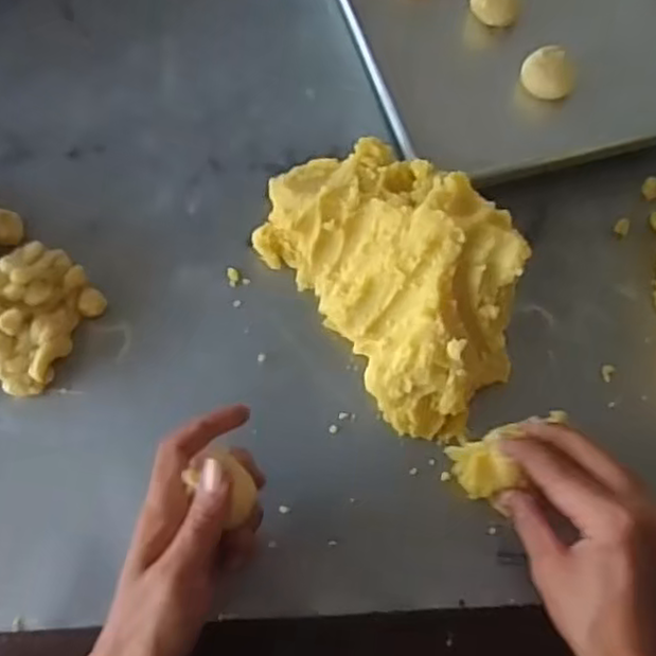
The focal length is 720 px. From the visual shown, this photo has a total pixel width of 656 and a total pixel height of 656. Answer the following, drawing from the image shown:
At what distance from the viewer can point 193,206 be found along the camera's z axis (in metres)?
0.534

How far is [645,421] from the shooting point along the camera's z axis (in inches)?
18.58

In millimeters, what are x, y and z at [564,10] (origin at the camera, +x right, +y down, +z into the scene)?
(206, -273, 654)

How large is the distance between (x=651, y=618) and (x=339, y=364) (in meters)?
0.239

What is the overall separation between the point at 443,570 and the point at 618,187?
31.2 centimetres

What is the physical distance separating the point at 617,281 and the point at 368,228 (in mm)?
188

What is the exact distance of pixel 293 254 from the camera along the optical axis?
1.671 ft

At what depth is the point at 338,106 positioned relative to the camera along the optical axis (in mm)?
572

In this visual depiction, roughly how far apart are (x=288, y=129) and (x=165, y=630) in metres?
0.376

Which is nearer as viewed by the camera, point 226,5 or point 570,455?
point 570,455

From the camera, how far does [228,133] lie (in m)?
0.561

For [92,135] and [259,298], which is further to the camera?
[92,135]

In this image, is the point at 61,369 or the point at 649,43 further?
the point at 649,43

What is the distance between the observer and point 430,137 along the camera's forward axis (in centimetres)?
63.7

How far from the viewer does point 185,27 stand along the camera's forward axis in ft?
1.995

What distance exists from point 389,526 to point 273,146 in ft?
0.965

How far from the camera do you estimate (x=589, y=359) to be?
48.9 centimetres

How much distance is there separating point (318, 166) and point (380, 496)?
0.778ft

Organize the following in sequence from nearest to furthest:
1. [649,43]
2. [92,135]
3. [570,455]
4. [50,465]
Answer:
1. [570,455]
2. [50,465]
3. [92,135]
4. [649,43]

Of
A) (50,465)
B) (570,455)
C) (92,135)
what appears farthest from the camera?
(92,135)

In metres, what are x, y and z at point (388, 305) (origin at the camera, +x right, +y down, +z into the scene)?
(0.039, -0.012, 0.469)

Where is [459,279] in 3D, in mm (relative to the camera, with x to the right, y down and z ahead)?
(81, -28, 450)

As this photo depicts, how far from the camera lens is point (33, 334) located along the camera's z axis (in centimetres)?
47.0
